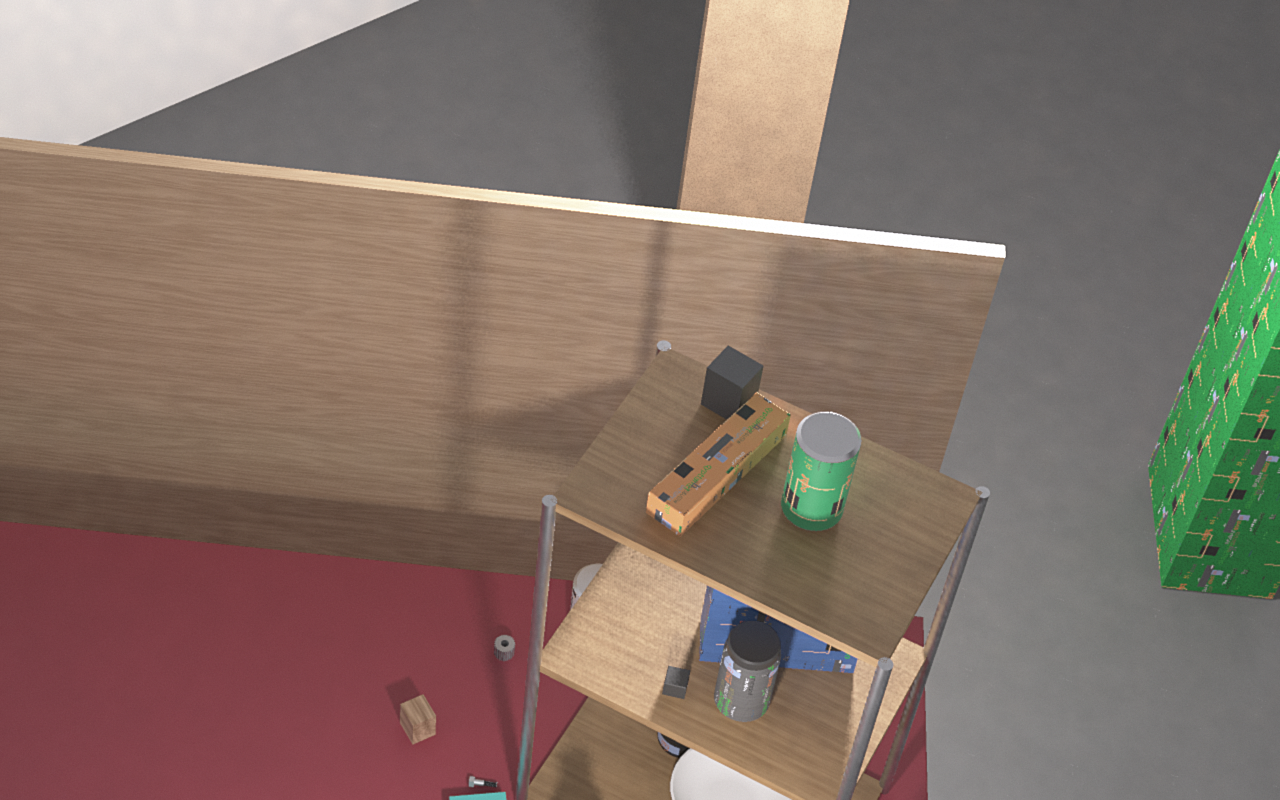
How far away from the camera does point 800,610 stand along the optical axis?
7.382 ft

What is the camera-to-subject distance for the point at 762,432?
235.0cm

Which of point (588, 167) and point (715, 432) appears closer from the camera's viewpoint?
point (715, 432)

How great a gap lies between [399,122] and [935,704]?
1744mm

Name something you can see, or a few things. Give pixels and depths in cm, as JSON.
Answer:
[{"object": "block", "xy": [676, 682], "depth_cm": 251.1}]

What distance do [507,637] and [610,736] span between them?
0.194 meters

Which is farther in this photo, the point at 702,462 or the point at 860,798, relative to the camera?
the point at 860,798

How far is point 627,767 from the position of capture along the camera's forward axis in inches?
110.60

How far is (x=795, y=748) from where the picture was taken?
2.497 m

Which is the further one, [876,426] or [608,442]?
[876,426]

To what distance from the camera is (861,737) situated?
230.9 centimetres

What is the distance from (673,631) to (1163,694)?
1.672 metres

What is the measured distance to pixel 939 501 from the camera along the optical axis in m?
2.358

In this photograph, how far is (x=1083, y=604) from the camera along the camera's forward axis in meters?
4.087

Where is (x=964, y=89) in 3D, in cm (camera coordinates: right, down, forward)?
(72.6, -69.5, 499.0)

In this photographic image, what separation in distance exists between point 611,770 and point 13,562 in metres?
0.842

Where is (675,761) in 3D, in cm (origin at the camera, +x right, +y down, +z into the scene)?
(4.5, 45.8, 282.1)

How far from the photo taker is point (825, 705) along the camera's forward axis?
2537 mm
